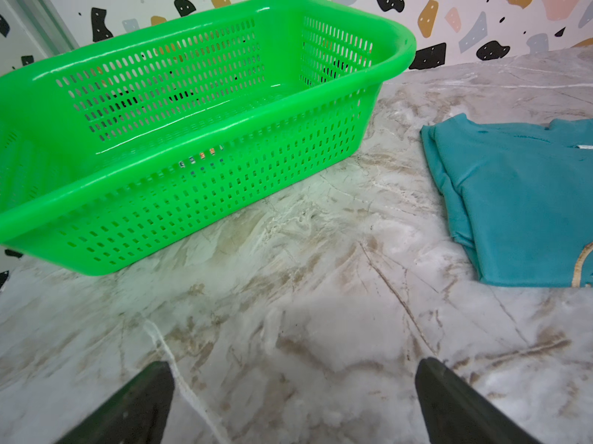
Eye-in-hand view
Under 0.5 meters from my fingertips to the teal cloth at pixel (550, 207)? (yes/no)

Yes

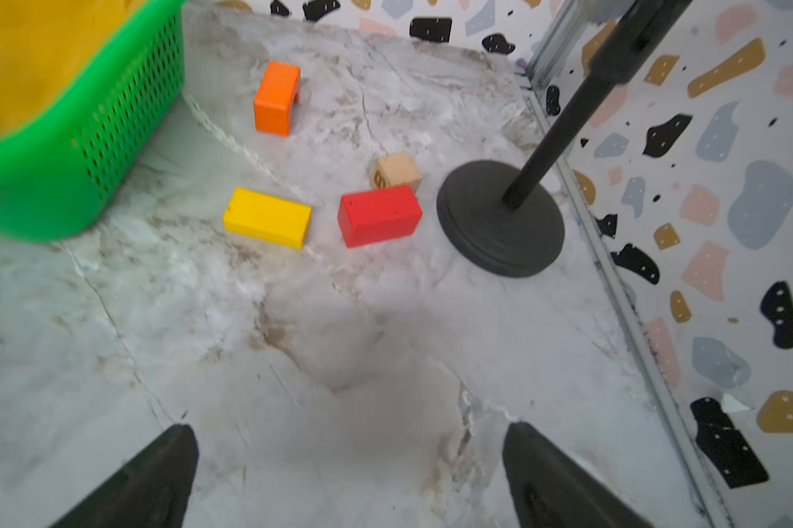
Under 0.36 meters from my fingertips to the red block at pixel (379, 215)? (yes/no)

Yes

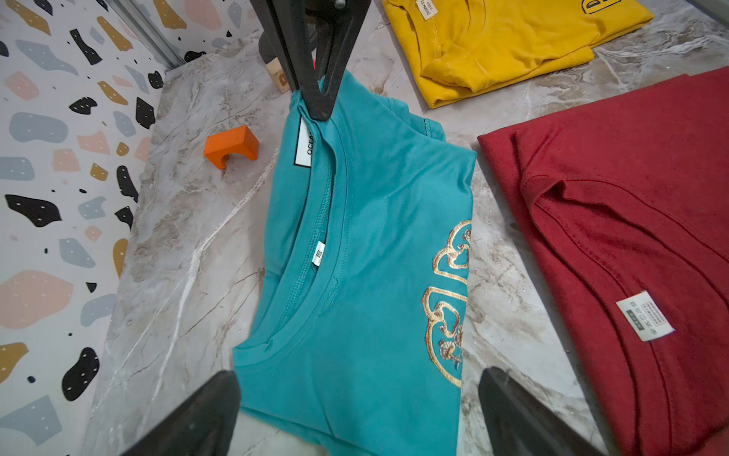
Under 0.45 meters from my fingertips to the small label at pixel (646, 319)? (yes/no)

Yes

